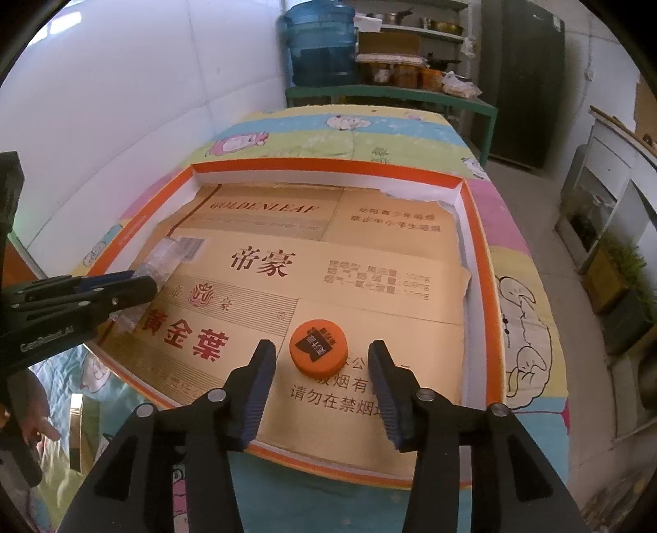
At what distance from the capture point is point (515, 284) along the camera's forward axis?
6.03 inches

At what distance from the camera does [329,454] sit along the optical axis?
3.92 inches

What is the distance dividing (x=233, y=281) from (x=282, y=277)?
0.035m

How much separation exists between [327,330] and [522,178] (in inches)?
79.14

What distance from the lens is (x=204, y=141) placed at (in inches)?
16.80

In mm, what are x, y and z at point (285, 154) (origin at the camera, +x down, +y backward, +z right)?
(-170, -309, -52)

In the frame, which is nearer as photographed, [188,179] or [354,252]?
[354,252]

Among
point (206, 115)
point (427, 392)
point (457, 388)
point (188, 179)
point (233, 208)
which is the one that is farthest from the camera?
point (206, 115)

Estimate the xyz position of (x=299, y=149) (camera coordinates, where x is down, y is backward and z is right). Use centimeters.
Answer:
(-18.0, -31.6, -3.3)

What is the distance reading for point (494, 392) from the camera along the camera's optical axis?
8.7 centimetres

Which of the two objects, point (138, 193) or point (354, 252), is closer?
point (354, 252)

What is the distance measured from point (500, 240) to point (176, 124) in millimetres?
518

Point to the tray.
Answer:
(478, 263)

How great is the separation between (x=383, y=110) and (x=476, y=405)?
0.586 m

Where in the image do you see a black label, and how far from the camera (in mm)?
[318,353], 120 mm

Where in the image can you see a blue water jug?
(320,41)

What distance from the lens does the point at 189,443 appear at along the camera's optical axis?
0.053 metres

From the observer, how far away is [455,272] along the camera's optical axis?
6.20 inches

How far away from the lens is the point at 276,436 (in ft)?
0.349

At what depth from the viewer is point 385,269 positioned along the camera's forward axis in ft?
0.533
